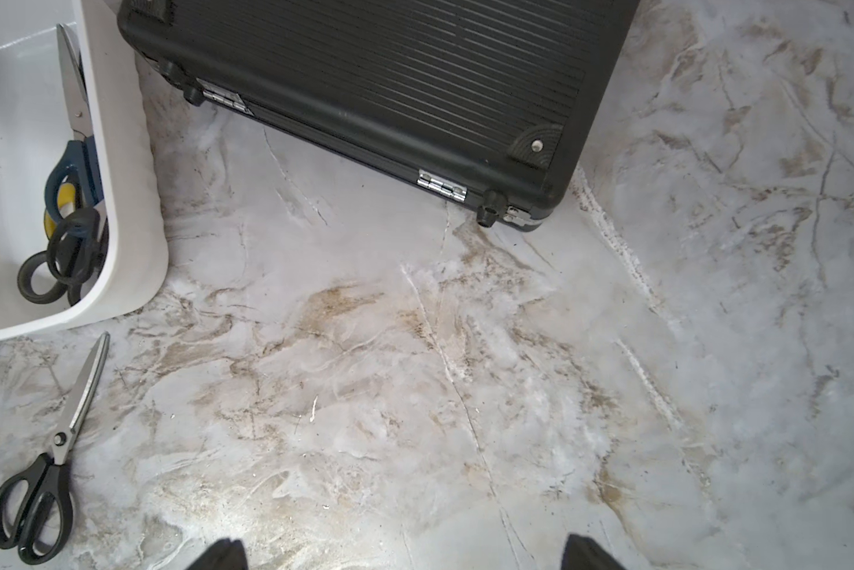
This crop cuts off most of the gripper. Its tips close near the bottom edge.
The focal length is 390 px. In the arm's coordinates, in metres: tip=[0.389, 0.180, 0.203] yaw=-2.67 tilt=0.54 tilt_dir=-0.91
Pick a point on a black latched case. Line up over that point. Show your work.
Black latched case: pixel (451, 88)
Spot straight below the gripper: (436, 430)
Offset right in the picture ≈ 0.010 m
Offset up in the picture ≈ 0.190 m
Picture right, in the arm's axes = (cos(yaw), sin(yaw)) = (cos(-2.67), sin(-2.67)) = (-0.891, -0.454)
Picture up, in the arm's axes = (-sin(yaw), cos(yaw)) = (0.454, -0.891)
Move = offset right * picture right + offset up * picture up = 0.010 * (-0.891, -0.454) + 0.190 * (0.454, -0.891) = (0.077, -0.174) m
Target = tip + move = (0.389, 0.180) + (0.077, -0.174) = (0.466, 0.006) m
Distance to move = sqrt(0.077^2 + (-0.174)^2) = 0.190 m
Lined up already (within 0.02 m)? 0.190 >= 0.02, so no
